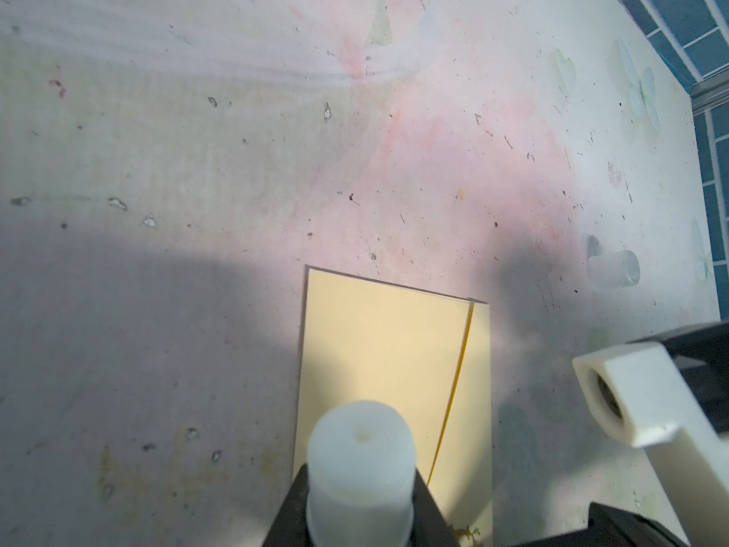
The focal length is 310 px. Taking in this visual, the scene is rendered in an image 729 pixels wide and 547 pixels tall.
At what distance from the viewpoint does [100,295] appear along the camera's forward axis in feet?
0.29

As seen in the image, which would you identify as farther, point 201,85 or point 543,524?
point 543,524

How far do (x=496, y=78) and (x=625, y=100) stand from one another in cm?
23.4

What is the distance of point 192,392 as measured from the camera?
9.5 cm

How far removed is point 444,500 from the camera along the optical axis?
0.452ft

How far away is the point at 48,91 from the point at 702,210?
68.5cm

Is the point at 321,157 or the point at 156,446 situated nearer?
the point at 156,446

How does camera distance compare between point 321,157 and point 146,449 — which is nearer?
point 146,449

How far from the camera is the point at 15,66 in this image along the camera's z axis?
0.09 metres

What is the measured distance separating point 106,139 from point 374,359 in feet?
0.39

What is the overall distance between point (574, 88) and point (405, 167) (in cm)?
22.9

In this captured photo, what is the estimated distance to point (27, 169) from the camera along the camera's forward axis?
0.09 m

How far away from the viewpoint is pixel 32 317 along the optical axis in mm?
79

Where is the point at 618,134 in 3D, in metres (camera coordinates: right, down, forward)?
(0.254, -0.129, 0.328)

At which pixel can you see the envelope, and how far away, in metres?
[380, 350], 0.134 metres

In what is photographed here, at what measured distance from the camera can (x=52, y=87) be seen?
9.2 cm

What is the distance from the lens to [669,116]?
432 mm

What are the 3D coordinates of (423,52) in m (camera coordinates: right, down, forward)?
(0.033, -0.116, 0.185)

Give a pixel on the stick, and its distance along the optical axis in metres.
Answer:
[361,455], 0.057 metres
